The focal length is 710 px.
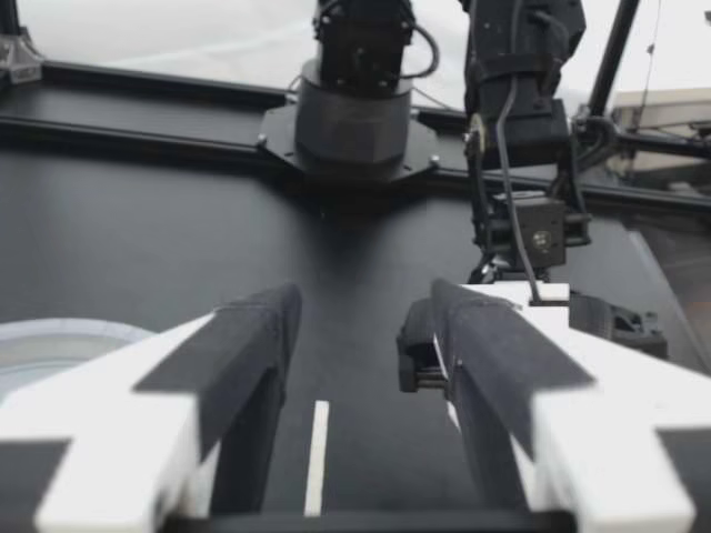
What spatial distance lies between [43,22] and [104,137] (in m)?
0.39

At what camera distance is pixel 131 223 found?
2.102 feet

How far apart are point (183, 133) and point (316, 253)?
0.862ft

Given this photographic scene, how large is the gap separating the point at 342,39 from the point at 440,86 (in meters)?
0.36

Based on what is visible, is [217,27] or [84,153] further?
[217,27]

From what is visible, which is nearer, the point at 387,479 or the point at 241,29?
the point at 387,479

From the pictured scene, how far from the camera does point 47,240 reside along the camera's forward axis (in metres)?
0.61

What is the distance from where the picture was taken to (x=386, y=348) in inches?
21.55

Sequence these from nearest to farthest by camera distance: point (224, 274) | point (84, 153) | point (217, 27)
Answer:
point (224, 274) → point (84, 153) → point (217, 27)

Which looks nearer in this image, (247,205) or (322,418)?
(322,418)

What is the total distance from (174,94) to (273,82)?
16.8cm

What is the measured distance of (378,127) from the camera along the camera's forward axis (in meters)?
0.72

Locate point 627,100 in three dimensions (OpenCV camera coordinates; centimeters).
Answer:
(36.2, -23.6, 102.8)

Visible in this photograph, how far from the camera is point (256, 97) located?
88.1cm

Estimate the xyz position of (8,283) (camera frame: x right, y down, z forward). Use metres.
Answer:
(-0.289, 0.016, 0.554)

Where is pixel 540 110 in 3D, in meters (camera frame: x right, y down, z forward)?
(0.095, -0.089, 0.414)

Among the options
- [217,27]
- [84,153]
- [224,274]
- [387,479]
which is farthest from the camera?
[217,27]

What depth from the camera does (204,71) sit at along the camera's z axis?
994mm

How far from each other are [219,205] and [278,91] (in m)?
0.27

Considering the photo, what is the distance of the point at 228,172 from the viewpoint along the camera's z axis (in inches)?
28.99

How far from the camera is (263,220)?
673 mm

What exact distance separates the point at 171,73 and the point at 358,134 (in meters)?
0.38

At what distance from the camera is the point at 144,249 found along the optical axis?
614 millimetres
